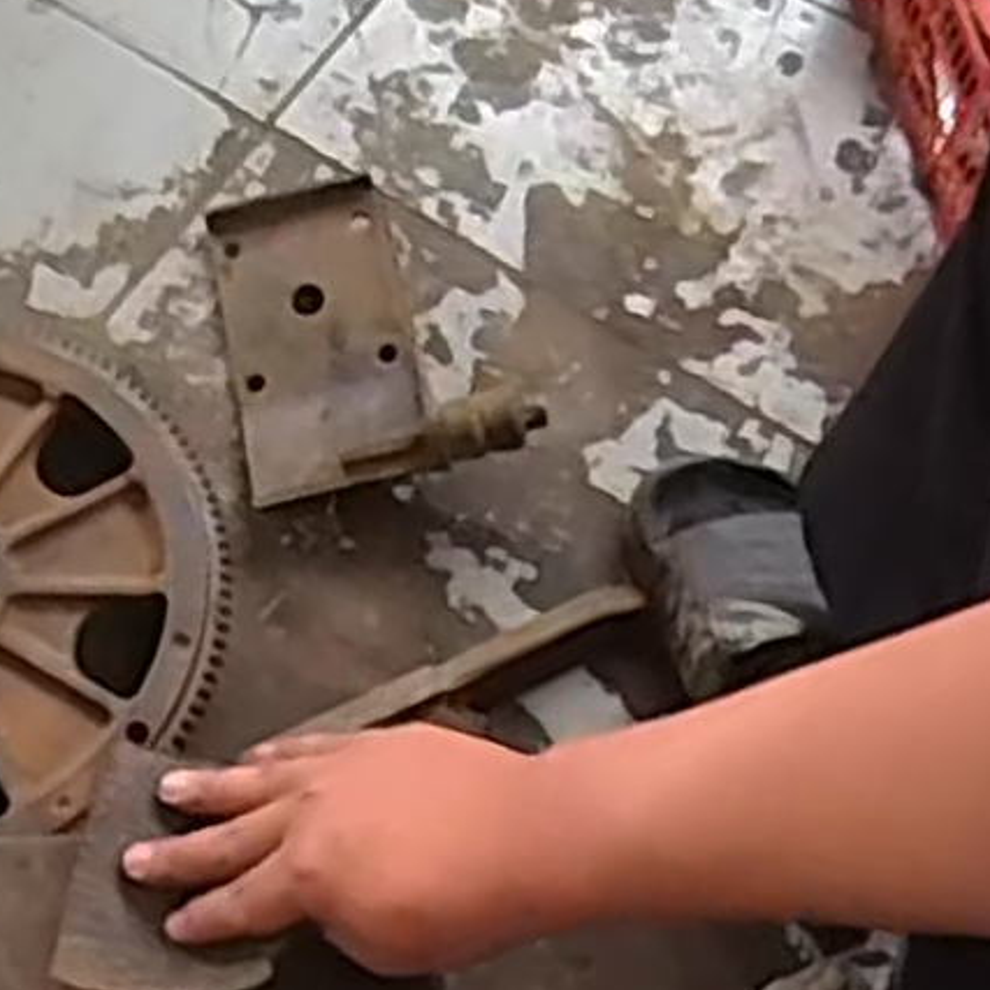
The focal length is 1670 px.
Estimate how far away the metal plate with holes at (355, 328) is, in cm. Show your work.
Edge pixels: (246, 480), (546, 409)
True size: about 17.8 cm
Size in the image = sqrt((546 - 246)^2 + (480 - 409)^2) = 308 px
Distance = focal length * true size / size in the image = 1670 * 17.8 / 308 = 96.5 cm
